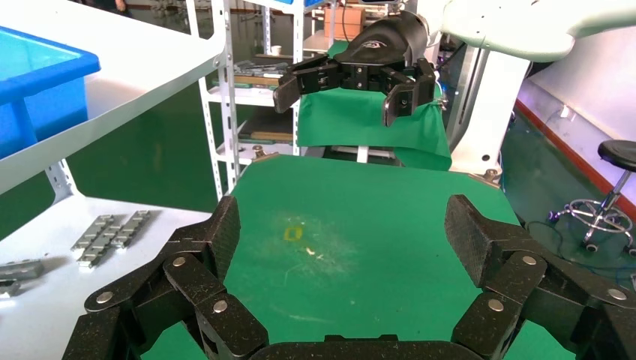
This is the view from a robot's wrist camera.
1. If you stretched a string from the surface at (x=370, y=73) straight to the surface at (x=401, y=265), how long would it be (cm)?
About 33.4 cm apart.
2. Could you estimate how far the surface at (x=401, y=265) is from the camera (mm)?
537 mm or so.
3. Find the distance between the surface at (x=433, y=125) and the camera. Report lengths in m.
Looks like 1.273 m.
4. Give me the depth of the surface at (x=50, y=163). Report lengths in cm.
Somewhere near 27.9 cm.
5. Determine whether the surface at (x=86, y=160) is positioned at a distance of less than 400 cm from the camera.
yep
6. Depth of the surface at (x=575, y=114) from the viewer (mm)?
The depth is 2677 mm.
